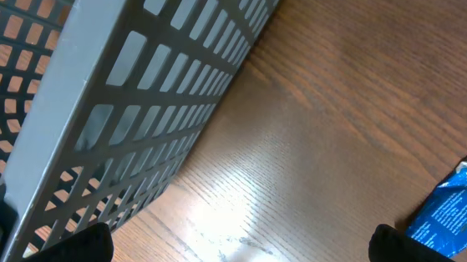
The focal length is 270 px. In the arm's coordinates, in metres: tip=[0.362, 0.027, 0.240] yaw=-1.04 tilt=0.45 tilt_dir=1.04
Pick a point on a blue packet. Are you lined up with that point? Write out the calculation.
Blue packet: pixel (463, 210)
Spot straight below the gripper: (284, 156)
Error right in the picture ≈ 0.184 m
Error up in the picture ≈ -0.046 m
Picture right, in the arm's axes = (cos(yaw), sin(yaw)) = (cos(-1.04), sin(-1.04)) = (0.506, -0.862)
Picture up, in the arm's axes = (-sin(yaw), cos(yaw)) = (0.862, 0.506)
Move = error right · picture right + error up · picture up = 0.184 · (0.506, -0.862) + (-0.046) · (0.862, 0.506) = (0.053, -0.182) m
Goal = tip + move = (0.362, 0.027) + (0.053, -0.182) = (0.415, -0.155) m
Length of the move = √(0.053² + (-0.182)²) = 0.190 m
Lined up (within 0.02 m)? 0.190 ≥ 0.02, so no
